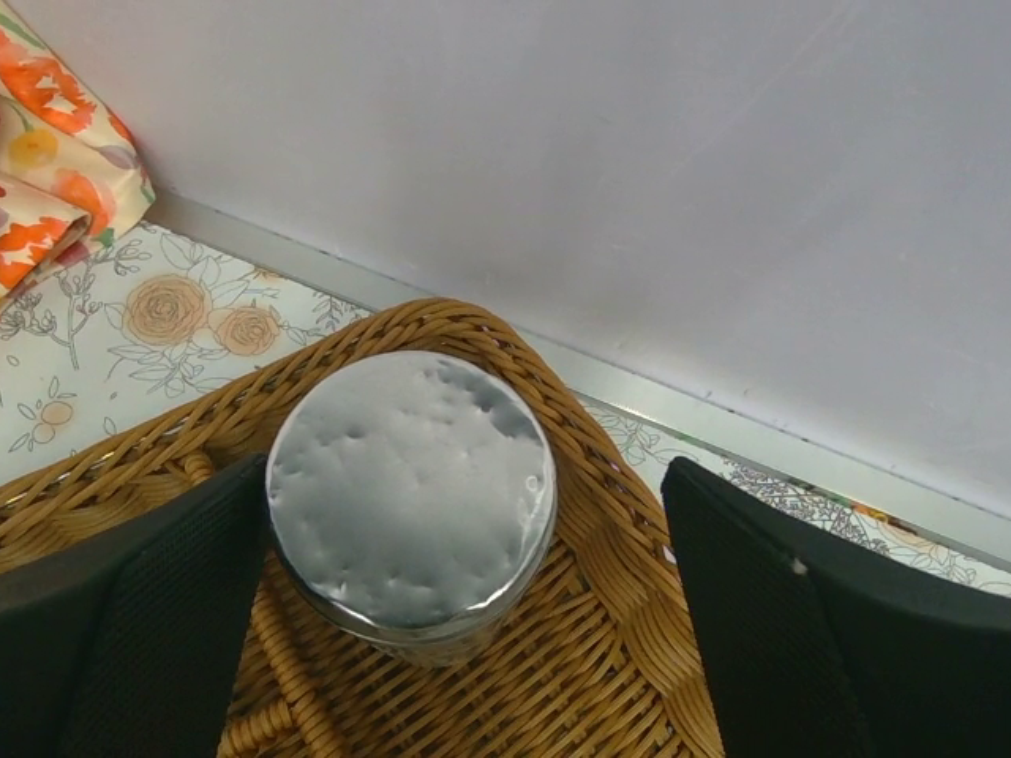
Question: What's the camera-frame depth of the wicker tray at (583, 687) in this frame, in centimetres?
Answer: The camera is 25.4 centimetres from the wicker tray at (583, 687).

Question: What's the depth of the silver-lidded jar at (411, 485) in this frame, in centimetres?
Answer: The camera is 12.7 centimetres from the silver-lidded jar at (411, 485).

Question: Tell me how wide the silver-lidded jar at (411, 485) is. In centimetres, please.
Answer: I'd put it at 5.5 centimetres.

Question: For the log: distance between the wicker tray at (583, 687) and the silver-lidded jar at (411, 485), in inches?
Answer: Somewhere around 6.5 inches.

